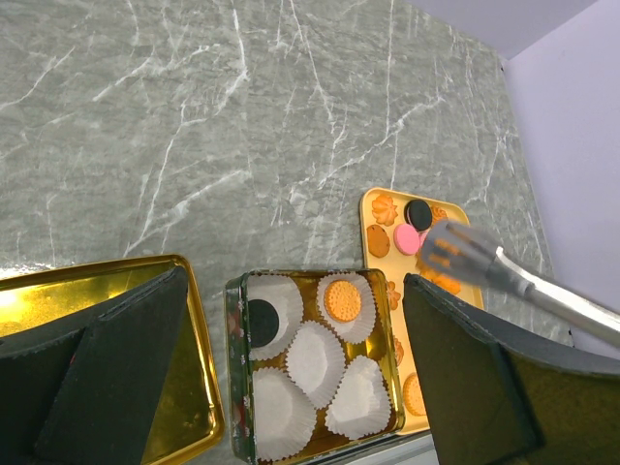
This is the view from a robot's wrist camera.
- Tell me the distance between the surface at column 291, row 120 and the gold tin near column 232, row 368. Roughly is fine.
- Approximately 304 millimetres.
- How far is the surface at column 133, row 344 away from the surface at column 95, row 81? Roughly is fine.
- 354 millimetres or so.
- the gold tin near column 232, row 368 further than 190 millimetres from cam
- yep
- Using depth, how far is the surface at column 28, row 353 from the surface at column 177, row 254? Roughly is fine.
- approx 291 millimetres
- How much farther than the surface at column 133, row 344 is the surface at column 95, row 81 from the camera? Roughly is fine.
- Around 261 millimetres deeper.
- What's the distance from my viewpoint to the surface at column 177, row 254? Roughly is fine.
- Depth: 351 millimetres.
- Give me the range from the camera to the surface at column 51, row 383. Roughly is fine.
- The depth is 72 millimetres.
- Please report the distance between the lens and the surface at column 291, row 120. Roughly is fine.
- The depth is 483 millimetres.
